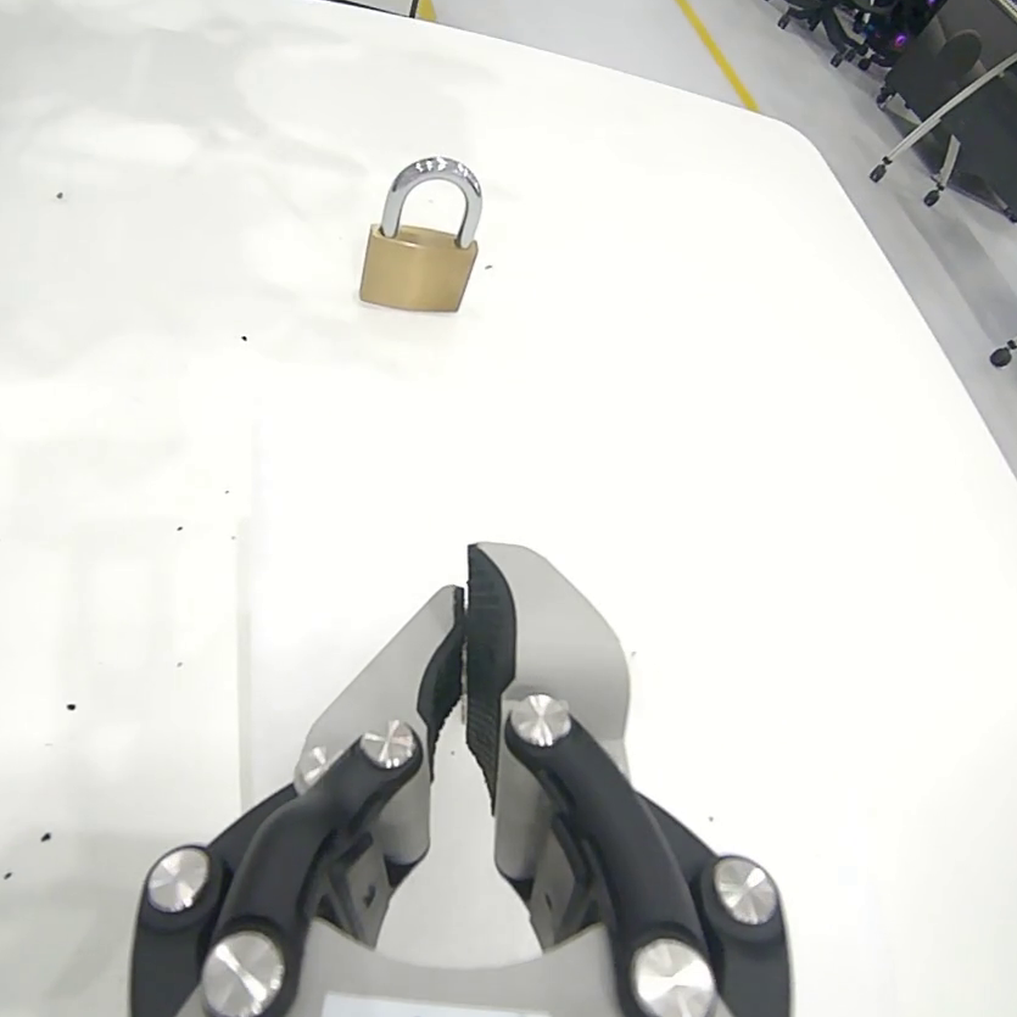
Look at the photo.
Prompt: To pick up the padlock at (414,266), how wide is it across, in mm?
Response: around 40 mm

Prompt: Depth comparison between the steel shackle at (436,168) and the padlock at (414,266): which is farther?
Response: the padlock

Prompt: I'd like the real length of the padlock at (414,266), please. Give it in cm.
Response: around 5.9 cm

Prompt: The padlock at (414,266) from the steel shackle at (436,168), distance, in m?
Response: around 0.038 m

